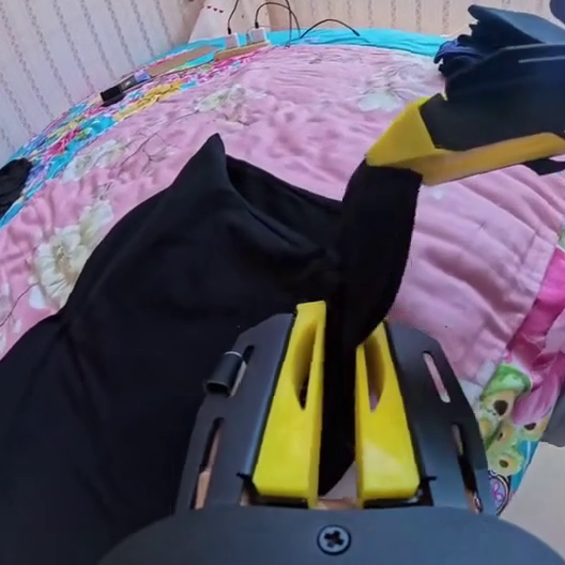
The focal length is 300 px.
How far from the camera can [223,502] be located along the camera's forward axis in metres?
0.056

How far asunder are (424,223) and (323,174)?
11.7 cm

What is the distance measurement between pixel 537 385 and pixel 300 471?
223mm

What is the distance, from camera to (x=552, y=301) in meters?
0.178

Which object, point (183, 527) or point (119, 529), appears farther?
point (119, 529)

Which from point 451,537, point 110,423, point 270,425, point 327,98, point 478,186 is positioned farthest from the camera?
point 327,98

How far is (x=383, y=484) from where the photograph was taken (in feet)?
0.180

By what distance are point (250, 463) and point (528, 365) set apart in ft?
0.723

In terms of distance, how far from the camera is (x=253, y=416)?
0.074 meters

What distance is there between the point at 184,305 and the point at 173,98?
679 millimetres

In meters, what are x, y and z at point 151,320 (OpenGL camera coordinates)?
(-0.104, -0.028, -0.229)

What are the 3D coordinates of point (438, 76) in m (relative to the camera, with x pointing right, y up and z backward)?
(0.261, 0.386, -0.429)

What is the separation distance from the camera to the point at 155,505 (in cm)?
15.1

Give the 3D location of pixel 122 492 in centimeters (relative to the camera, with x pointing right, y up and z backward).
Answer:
(-11.5, -13.4, -15.9)

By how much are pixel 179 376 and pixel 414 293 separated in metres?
0.172

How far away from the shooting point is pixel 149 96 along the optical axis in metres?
0.797

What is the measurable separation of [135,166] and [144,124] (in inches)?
7.71

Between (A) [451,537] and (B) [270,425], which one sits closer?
(A) [451,537]

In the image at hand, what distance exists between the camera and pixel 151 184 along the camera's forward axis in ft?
1.290

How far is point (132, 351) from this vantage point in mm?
218

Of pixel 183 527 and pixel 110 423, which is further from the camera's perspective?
pixel 110 423

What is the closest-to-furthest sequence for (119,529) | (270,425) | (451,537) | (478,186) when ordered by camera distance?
(451,537), (270,425), (119,529), (478,186)

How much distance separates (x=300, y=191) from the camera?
261mm
